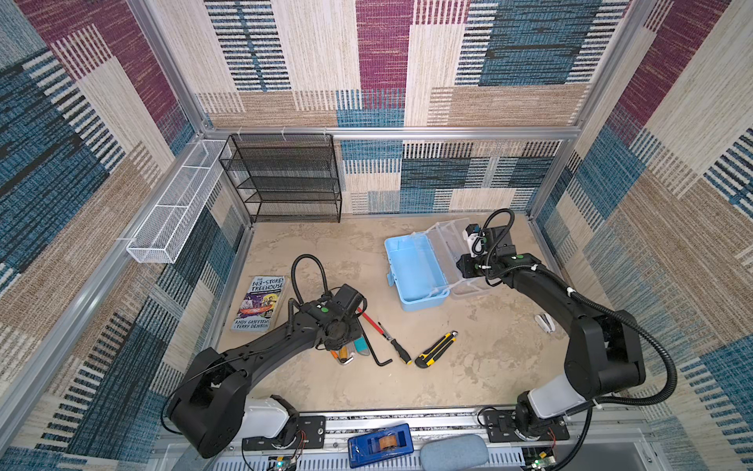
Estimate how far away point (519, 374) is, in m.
0.839
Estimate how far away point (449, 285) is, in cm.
92.6
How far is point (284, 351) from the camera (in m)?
0.516
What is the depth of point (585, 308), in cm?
49.5
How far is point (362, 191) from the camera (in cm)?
118.3
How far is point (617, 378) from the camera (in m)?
0.456
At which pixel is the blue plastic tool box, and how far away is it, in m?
(417, 272), 1.048 m
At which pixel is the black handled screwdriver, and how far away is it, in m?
(404, 355), 0.852 m
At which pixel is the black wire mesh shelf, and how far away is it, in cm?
(301, 185), 116.2 cm
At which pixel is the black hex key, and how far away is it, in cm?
(379, 363), 85.6 cm
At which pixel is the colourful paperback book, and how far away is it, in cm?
(258, 311), 94.1 cm
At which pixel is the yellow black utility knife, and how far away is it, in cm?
(428, 357), 85.7 cm
